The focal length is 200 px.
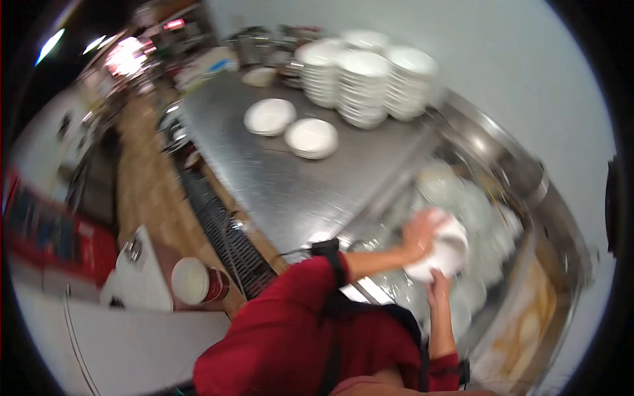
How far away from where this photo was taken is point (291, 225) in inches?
24.28

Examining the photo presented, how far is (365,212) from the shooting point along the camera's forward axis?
536mm

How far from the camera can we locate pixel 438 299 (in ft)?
1.297

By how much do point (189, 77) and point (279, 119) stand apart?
1836mm

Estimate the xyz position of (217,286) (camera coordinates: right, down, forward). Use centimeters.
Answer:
(-62.4, 53.4, 116.4)

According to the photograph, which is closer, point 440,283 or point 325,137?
point 440,283

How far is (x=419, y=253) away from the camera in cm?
36.8

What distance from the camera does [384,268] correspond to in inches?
14.74

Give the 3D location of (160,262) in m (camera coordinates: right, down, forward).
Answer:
(-1.268, 0.472, 1.301)

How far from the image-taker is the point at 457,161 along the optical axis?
569 mm

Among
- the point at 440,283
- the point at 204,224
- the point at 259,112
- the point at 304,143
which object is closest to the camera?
the point at 440,283

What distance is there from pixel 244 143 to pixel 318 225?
0.514 meters

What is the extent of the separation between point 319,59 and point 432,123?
0.487 m

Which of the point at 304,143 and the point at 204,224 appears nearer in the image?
the point at 304,143

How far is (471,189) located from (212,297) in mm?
1468

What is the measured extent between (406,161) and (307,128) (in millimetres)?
342

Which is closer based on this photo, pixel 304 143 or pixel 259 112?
pixel 304 143

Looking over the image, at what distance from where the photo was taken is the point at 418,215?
0.427 meters

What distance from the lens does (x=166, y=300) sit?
886 mm

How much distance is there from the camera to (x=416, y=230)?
39.5 centimetres

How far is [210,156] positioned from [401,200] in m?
0.815

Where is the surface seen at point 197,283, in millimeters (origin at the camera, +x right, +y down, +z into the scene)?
(-696, 470, 1030)

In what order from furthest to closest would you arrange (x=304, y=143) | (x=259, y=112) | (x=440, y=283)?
(x=259, y=112)
(x=304, y=143)
(x=440, y=283)
